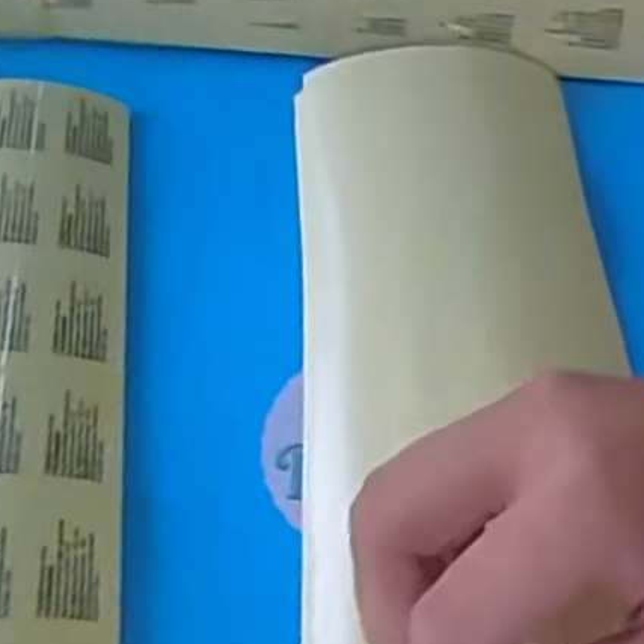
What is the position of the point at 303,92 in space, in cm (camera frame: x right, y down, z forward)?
(-0.7, -8.3, 35.4)

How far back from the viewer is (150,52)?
370mm

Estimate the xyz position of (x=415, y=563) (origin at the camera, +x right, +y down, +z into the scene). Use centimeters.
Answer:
(1.9, 5.0, 20.8)

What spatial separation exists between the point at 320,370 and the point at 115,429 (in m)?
0.06

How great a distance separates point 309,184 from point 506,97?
0.08 metres

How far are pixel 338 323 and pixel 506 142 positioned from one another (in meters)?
0.09

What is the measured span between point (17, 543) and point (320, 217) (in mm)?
137

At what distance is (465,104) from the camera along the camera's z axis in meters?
0.34

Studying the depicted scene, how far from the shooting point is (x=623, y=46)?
1.131 ft

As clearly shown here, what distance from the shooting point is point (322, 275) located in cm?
31.6

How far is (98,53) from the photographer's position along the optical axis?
14.58 inches

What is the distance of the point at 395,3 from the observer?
347 mm

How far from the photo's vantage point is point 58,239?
314 millimetres

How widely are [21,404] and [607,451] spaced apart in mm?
171

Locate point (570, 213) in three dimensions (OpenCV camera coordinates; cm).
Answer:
(8.3, -3.6, 32.7)

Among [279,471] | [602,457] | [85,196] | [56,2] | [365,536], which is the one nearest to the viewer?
[602,457]

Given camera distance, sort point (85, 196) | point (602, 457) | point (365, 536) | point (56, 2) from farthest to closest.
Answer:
point (56, 2), point (85, 196), point (365, 536), point (602, 457)

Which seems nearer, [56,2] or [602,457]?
[602,457]

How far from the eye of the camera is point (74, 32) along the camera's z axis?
1.214ft

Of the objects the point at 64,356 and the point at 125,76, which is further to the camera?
the point at 125,76

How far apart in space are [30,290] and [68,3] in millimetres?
124

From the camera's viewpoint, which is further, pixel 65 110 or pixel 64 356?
pixel 65 110

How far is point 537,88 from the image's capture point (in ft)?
1.14
